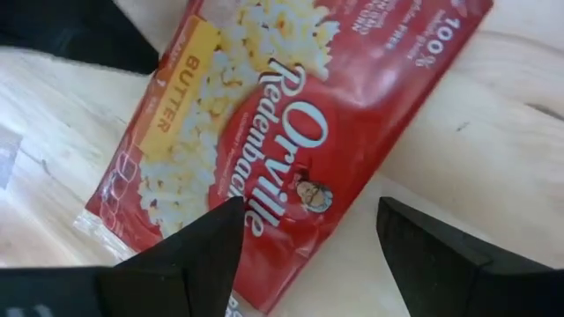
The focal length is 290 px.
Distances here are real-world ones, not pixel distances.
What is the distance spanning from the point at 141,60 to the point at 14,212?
13.5 cm

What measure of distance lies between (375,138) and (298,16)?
0.047 meters

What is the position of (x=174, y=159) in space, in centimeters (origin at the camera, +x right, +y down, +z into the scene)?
(-4.5, 0.0, 11.4)

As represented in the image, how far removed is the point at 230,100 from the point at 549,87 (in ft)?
0.321

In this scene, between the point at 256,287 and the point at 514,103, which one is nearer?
the point at 514,103

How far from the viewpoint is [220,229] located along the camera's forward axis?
3.09 inches

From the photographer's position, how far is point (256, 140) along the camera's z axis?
0.101 metres

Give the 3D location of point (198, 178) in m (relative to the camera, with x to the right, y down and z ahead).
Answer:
(-0.034, 0.007, 0.111)

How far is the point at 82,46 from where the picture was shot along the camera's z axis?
3.82 inches

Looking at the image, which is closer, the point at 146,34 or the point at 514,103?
the point at 514,103

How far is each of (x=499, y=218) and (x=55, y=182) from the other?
0.201 meters

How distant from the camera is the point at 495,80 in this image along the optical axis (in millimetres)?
86

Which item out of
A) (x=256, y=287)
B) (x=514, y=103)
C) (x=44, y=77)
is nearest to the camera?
(x=514, y=103)

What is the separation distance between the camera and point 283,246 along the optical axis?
0.335ft

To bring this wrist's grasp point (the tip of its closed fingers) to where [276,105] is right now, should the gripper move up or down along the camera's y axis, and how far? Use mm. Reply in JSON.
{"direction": "up", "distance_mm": 37}

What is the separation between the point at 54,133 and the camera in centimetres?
15.0

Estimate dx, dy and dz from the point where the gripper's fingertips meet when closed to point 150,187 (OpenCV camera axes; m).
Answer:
(-0.067, -0.007, 0.010)

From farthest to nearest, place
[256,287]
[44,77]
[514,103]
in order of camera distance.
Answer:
[44,77] > [256,287] > [514,103]

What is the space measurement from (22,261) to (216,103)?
0.160 metres

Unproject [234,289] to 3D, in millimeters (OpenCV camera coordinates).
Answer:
(-20, 50, 111)

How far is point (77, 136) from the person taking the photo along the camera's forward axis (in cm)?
14.4

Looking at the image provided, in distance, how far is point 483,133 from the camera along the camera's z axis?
88 millimetres

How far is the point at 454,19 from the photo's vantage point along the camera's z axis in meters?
0.079

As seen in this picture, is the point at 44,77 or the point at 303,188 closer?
the point at 303,188

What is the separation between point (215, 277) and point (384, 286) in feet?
0.198

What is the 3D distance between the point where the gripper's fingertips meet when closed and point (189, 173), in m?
0.050

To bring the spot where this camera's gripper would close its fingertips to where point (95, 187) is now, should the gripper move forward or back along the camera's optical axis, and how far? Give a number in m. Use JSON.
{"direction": "forward", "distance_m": 0.033}
